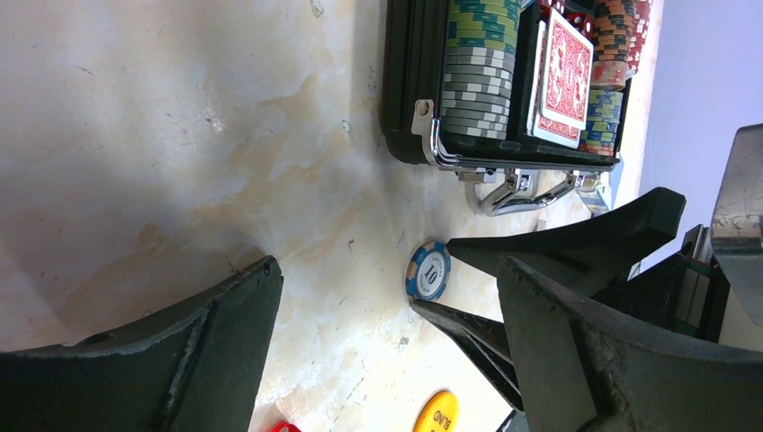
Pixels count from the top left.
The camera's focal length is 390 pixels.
Left or right of the gripper: the blue chip at pixel (427, 274)?
=> Right.
What is the lateral distance, with direction, from the gripper tips to the yellow token at pixel (438, 404) in inches?
=> 1.4 inches right.
Is the blue chip at pixel (427, 274) still farther away than 3 inches along the line the tool tip is pointing? Answer yes or no.
=> No.
